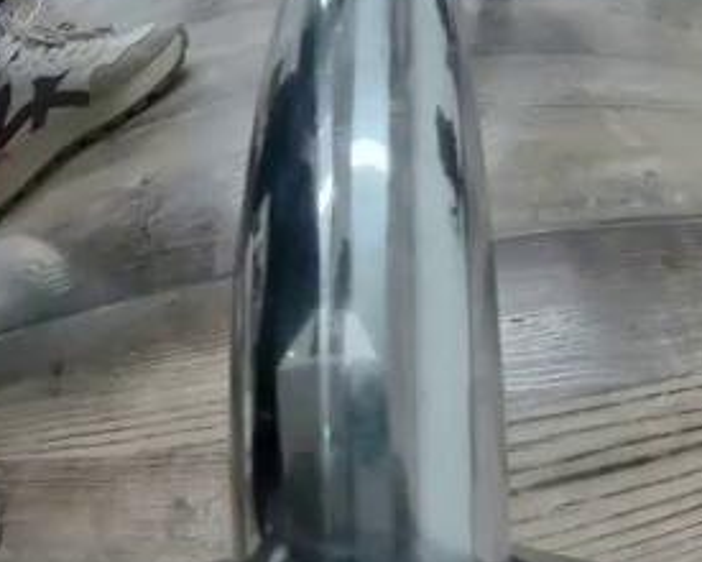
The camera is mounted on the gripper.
How far does the camera sit from point (506, 88)?
[A] 26.9cm [B] 46.2cm [C] 79.4cm [D] 136.5cm
A
How far does the camera sit from point (95, 129)?
[A] 64.2cm [B] 35.4cm [C] 10.7cm [D] 19.5cm
B
How far does the camera sit from point (524, 468)?
[A] 18.9cm [B] 12.9cm
B
How far does the camera sit from point (164, 164)?
[A] 30.1cm [B] 132.6cm [C] 278.2cm [D] 63.2cm
A
How far does the camera sit from point (225, 519)?
[A] 9.7cm [B] 22.4cm [C] 14.7cm [D] 6.3cm
C
